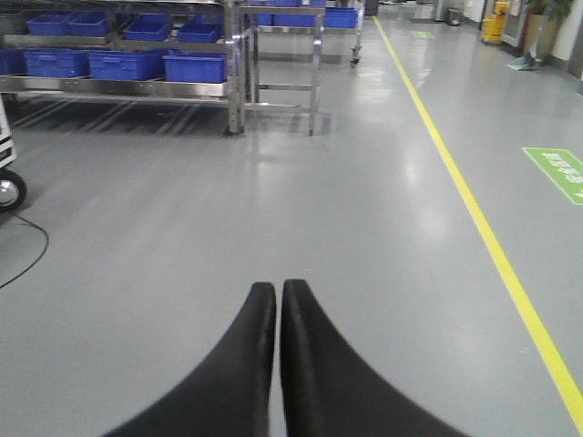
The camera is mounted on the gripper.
1. is the point at (129, 185) further away than 400 centimetres from cam
True or false?
false
2. I need to know which is nearer the camera, the point at (342, 145) or the point at (37, 388).
the point at (37, 388)
3. how far away is the point at (123, 162) from the camera in this shot
[cm] Round it. Say it as you would aloud.
two hundred fifty-eight centimetres
4. what depth is the point at (527, 294) at
[cm] Round it. Say it as you would aloud.
one hundred fifty-seven centimetres
